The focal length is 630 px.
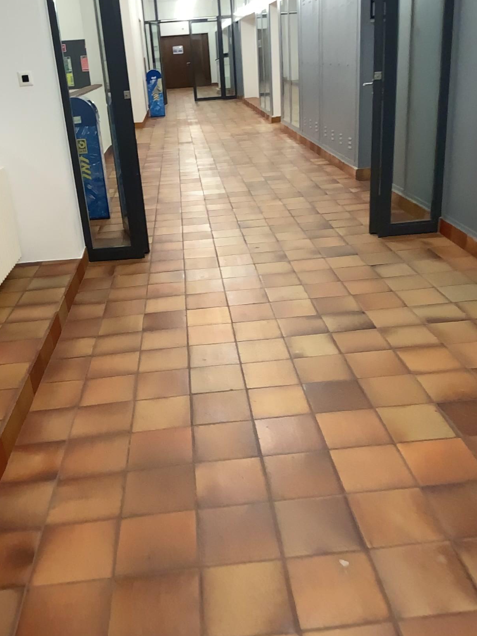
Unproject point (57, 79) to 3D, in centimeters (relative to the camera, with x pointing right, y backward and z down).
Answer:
(-115, -399, -152)

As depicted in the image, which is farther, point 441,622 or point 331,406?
point 331,406

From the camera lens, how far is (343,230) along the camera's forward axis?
4.89m

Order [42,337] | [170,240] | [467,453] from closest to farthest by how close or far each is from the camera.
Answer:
[467,453]
[42,337]
[170,240]

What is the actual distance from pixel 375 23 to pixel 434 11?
406 mm

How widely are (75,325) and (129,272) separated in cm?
88

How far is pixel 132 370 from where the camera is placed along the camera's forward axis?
9.84 feet

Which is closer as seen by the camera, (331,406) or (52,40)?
(331,406)

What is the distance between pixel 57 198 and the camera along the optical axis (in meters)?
4.21

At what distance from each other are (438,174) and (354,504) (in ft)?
10.8

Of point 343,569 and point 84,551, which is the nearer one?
point 343,569

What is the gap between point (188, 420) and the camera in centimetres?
257

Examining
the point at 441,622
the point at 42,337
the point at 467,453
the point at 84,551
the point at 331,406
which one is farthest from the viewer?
the point at 42,337

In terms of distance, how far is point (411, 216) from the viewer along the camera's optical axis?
5016 mm

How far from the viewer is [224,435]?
8.06 feet

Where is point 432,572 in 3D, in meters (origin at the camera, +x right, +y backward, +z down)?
(0.53, -1.78, 0.70)

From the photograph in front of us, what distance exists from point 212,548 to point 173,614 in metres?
0.25

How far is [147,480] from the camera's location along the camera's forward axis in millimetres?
2230

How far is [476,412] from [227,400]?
1.00 metres

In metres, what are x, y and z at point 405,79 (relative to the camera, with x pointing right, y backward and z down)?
(1.23, -4.68, -1.76)

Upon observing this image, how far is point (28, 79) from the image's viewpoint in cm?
391

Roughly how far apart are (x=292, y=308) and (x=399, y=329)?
0.63 m

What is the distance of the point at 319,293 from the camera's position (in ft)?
12.3
